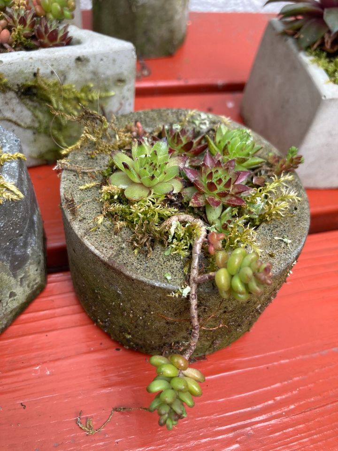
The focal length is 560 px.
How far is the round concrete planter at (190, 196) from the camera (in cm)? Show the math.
Edge pixels: (62, 220), (310, 220)
Physical size: about 12.9 cm
Size in the image = 310 - 62 = 248 px
Depth = focal length * physical size / size in the image = 560 * 12.9 / 248 = 29.1 cm
